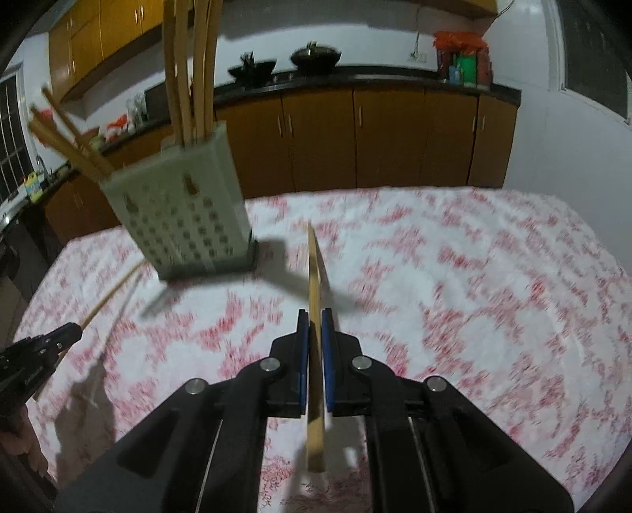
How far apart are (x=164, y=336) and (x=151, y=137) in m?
1.54

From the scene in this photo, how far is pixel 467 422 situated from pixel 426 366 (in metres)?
0.13

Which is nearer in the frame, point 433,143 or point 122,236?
point 122,236

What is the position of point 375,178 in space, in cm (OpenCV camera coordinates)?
(38.2, -49.2, 142.4)

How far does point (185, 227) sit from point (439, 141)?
1512mm

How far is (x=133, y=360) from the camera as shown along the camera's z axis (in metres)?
0.18

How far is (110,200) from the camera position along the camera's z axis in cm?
17.1

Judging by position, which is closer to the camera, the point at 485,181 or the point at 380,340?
the point at 380,340

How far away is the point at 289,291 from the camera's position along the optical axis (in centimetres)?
23.2

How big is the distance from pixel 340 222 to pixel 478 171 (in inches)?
63.57

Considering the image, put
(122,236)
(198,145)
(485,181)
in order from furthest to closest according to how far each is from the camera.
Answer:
(485,181), (122,236), (198,145)

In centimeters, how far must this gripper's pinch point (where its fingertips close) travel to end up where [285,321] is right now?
8.5

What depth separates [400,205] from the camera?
32.6 cm

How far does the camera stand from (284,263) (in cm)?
26.1

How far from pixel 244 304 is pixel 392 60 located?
1.98m

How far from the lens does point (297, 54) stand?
107.9cm

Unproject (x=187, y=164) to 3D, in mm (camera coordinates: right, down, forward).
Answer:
(-102, -74, 166)

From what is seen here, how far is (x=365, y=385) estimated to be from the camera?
6.7 centimetres

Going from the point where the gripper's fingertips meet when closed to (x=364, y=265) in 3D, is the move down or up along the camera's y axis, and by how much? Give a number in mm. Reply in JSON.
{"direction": "up", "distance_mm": 28}

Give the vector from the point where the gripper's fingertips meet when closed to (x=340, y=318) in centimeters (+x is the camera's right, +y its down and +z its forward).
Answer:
(2.2, 1.6, 7.6)

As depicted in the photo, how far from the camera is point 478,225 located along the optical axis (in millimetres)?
281

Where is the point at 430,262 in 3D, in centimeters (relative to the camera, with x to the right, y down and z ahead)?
(12.6, 0.5, 24.3)

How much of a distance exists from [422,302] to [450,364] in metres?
0.07

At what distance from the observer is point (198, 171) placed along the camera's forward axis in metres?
0.17

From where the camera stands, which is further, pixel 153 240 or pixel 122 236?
pixel 122 236

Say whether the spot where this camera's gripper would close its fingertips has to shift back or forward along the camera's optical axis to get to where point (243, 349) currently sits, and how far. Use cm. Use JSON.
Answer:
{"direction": "forward", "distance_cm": 5.9}

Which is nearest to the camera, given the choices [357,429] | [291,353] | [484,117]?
[291,353]
